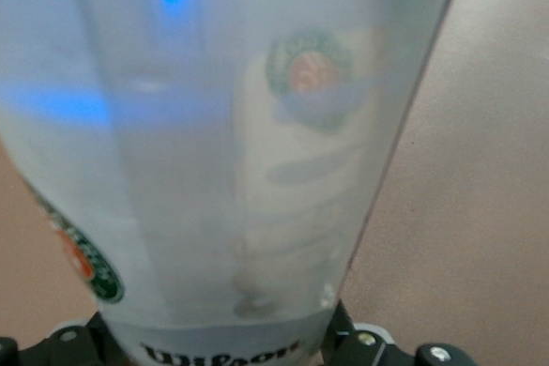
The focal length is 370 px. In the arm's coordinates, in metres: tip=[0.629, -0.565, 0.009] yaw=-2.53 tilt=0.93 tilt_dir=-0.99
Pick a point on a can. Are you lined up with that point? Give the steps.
Can: at (221, 180)
Spot straight below the gripper: (228, 312)
Offset right in the image: about 0.002 m
Offset up in the image: about -0.026 m (as if seen from straight overhead; perspective puts the point's pixel above the landing spot)
Image right, in the arm's axes = (cos(yaw), sin(yaw)) = (cos(-2.53), sin(-2.53)) = (-0.819, -0.574)
Image up, in the arm's axes = (-sin(yaw), cos(yaw)) = (0.574, -0.819)
Move = offset right * image right + offset up * image up = 0.002 * (-0.819, -0.574) + (-0.026) * (0.574, -0.819) = (-0.017, 0.020) m
Goal = tip + move = (0.629, -0.565) + (-0.017, 0.020) = (0.612, -0.545) m
Distance to move = sqrt((-0.017)^2 + 0.020^2) = 0.026 m
Lined up (within 0.02 m)? 0.026 >= 0.02, so no
